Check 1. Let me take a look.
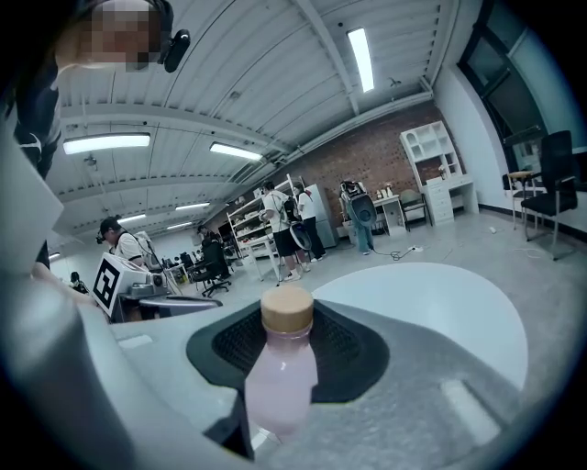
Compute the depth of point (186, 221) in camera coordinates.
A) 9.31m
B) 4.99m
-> B)
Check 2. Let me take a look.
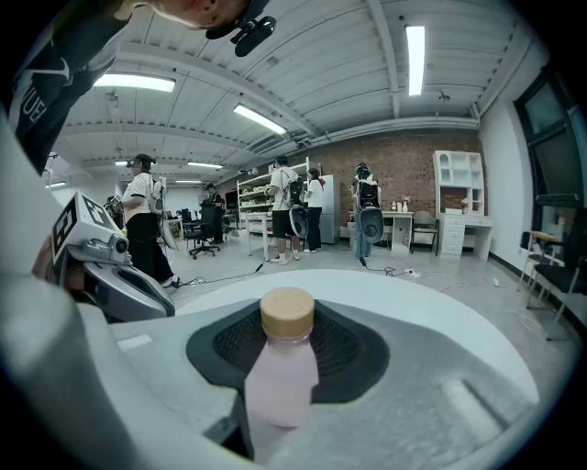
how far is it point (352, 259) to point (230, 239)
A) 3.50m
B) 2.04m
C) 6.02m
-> A)
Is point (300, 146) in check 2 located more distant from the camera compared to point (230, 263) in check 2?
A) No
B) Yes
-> B)
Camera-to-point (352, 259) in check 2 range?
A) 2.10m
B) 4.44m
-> A)
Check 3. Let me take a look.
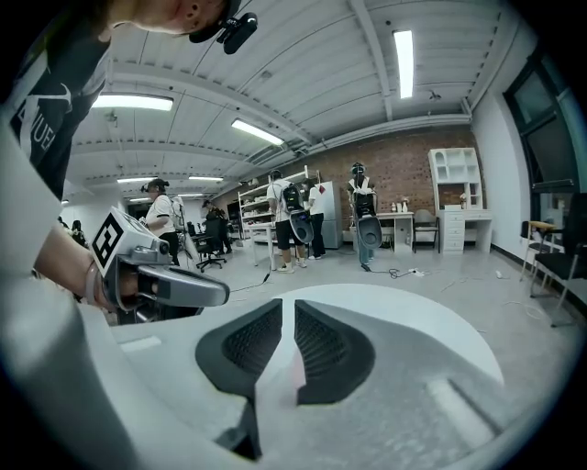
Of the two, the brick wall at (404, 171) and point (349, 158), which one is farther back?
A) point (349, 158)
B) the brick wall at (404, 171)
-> A)
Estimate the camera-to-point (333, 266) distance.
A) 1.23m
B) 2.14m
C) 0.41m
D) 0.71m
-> B)
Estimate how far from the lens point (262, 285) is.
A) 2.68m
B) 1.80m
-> B)
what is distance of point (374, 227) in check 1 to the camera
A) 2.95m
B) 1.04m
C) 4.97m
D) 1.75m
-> A)
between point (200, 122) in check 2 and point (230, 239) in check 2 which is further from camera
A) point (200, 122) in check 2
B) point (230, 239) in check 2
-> B)
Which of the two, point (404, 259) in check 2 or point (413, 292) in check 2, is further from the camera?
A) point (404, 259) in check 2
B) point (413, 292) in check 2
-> A)
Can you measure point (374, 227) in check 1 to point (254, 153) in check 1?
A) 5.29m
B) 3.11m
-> B)
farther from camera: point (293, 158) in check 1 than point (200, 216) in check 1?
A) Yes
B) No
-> B)
